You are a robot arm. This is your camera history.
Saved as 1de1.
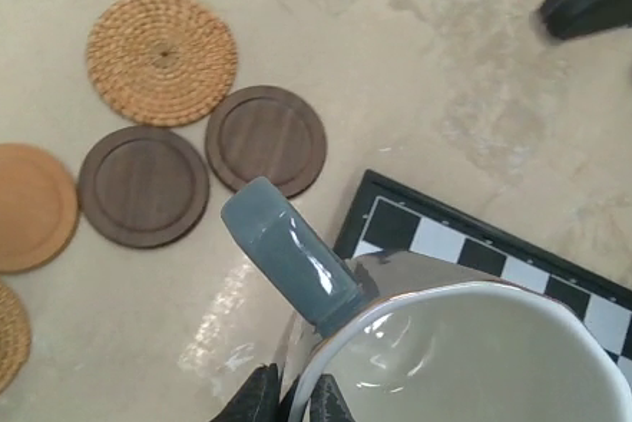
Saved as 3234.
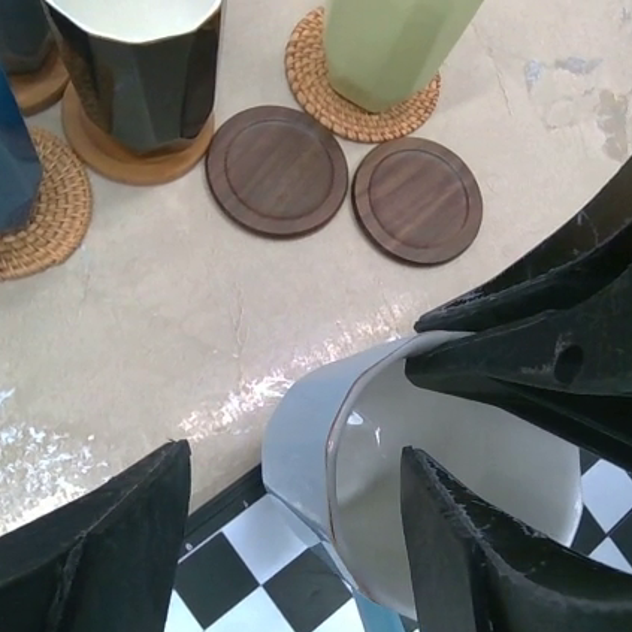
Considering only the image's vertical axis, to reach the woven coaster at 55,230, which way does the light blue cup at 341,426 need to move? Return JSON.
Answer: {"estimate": "up"}
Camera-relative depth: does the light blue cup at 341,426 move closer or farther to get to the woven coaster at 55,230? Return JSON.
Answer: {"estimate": "farther"}
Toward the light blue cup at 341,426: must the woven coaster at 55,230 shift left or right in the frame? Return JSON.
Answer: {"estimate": "right"}
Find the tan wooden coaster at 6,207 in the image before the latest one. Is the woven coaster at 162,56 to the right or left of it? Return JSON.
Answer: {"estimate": "right"}
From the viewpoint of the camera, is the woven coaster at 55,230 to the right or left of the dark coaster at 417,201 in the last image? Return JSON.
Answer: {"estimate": "left"}
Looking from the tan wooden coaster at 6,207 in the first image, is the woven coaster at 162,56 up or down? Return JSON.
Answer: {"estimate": "up"}
